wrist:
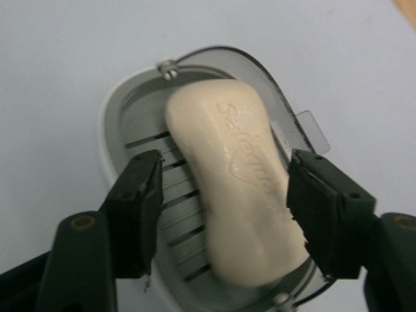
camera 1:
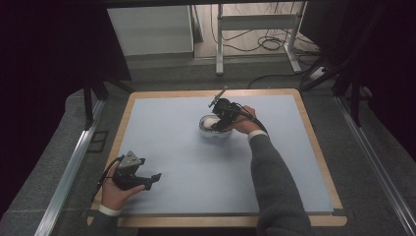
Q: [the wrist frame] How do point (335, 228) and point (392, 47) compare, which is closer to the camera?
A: Point (335, 228) is closer.
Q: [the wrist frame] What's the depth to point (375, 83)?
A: Approximately 20.9 centimetres.
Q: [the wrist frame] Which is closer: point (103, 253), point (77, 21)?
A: Point (103, 253) sits closer.
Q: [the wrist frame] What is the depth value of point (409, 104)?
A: I'd estimate 20.9 centimetres.
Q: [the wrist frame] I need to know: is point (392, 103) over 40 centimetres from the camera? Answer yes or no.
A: no
